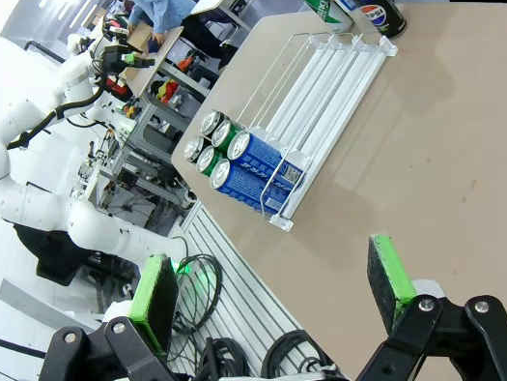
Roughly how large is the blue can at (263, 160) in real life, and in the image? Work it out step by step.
Real size ≈ 13.1 cm
Edge pixels: (231, 141), (298, 182)
Apparent size = √((298 − 231)² + (182 − 141)²) = 79 px
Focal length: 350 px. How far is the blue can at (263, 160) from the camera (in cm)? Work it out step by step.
Distance from the camera = focal length × real size ÷ apparent size = 350 × 13.1 ÷ 79 = 58.0 cm
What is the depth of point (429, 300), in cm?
9.5
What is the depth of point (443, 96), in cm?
48.8
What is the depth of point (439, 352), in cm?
9.1
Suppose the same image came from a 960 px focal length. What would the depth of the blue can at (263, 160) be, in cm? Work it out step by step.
Distance from the camera = focal length × real size ÷ apparent size = 960 × 13.1 ÷ 79 = 159.2 cm
